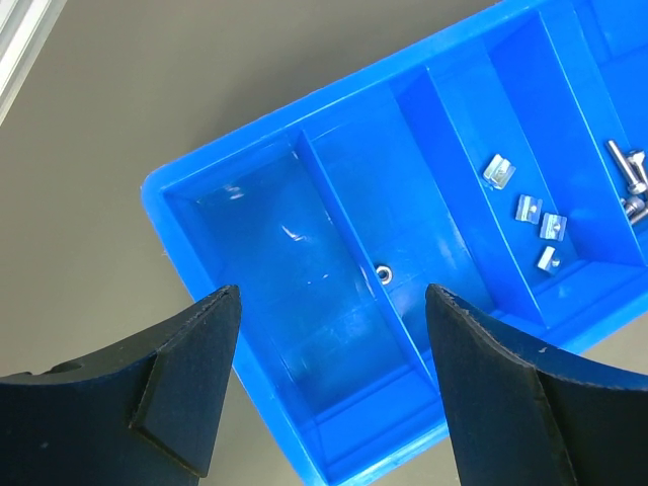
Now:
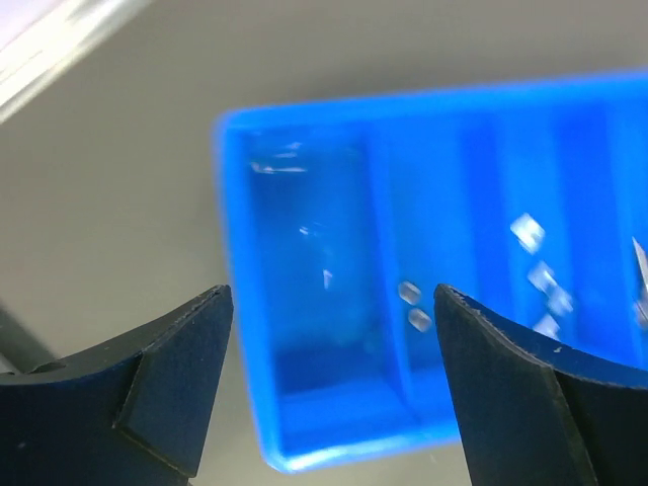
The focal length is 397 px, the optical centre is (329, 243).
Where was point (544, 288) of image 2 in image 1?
[533, 220]
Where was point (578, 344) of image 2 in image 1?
[582, 262]
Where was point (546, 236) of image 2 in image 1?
[515, 168]
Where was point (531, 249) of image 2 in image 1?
[502, 185]
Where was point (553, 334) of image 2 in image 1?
[555, 261]
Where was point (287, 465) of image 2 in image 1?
out of view
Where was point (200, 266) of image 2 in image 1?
hidden
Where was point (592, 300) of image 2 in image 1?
[582, 216]
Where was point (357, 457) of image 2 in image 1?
[401, 458]
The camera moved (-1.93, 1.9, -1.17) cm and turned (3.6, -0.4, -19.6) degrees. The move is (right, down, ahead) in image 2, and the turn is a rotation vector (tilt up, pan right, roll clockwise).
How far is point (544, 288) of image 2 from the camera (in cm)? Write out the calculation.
In image 1: (533, 220)
Lens distortion: small
Without the rotation = (533, 220) rotated by (-3.6, 0.4, 19.6) degrees = (529, 315)
Disparity in y = 315 − 288 = 27 px
Pixels from centre = 315 − 243 = 72 px
Depth = (focal length × move down − pixels from centre × move ahead) ÷ disparity = (397 × 1.9 − 72 × (-1.17)) ÷ 27 = (754.3 − (-84.24)) ÷ 27 = 838.54 ÷ 27 = 31.1 cm
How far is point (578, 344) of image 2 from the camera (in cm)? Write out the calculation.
In image 1: (582, 262)
Lens distortion: small
Without the rotation = (582, 262) rotated by (-3.6, 0.4, 19.6) degrees = (563, 373)
Disparity in y = 373 − 344 = 29 px
Pixels from centre = 373 − 243 = 130 px
Depth = (focal length × move down − pixels from centre × move ahead) ÷ disparity = (397 × 1.9 − 130 × (-1.17)) ÷ 29 = (754.3 − (-152.1)) ÷ 29 = 906.4 ÷ 29 = 31.3 cm
